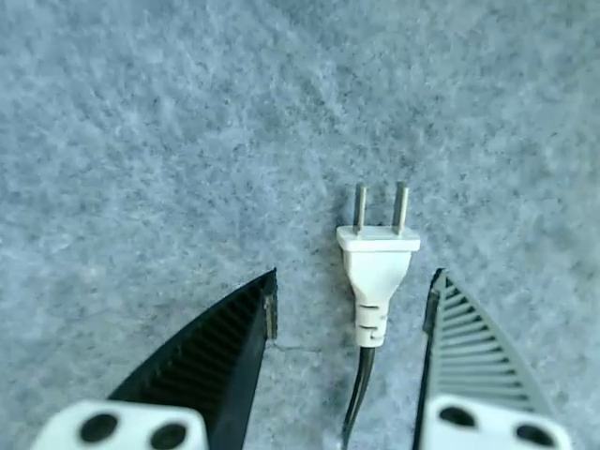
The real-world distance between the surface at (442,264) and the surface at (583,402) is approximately 8.8 cm.
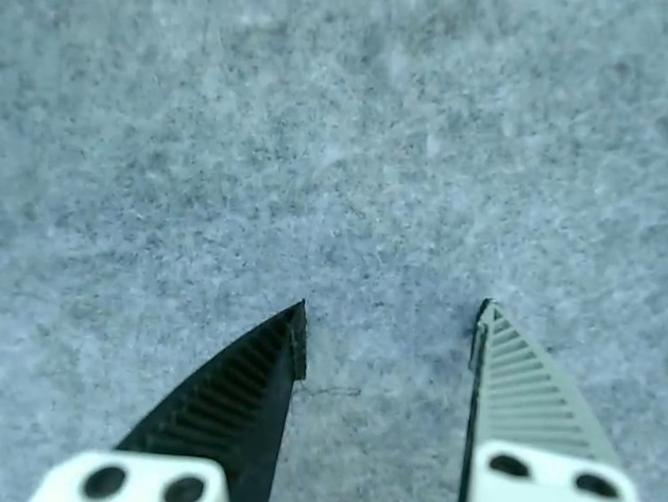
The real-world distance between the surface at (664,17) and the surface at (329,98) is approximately 7.4 cm.
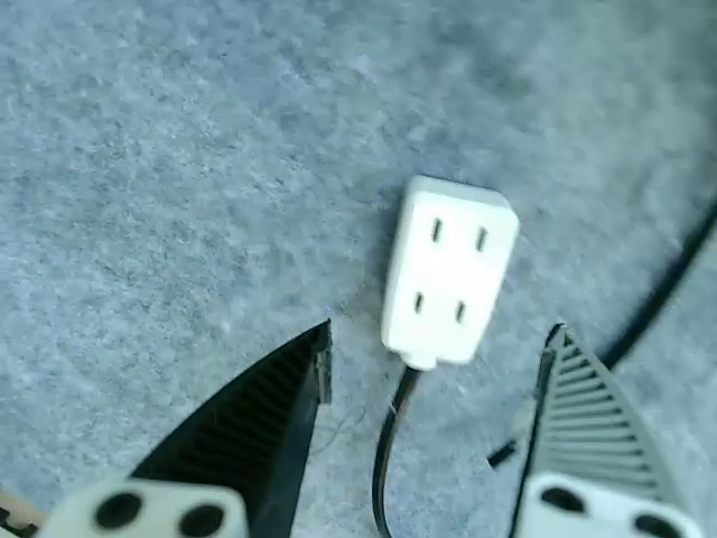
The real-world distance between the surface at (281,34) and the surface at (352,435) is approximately 13.8 cm.
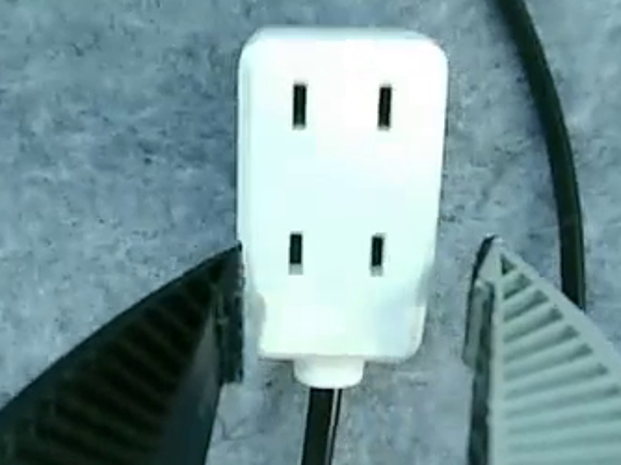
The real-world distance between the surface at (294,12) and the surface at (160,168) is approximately 3.4 cm.
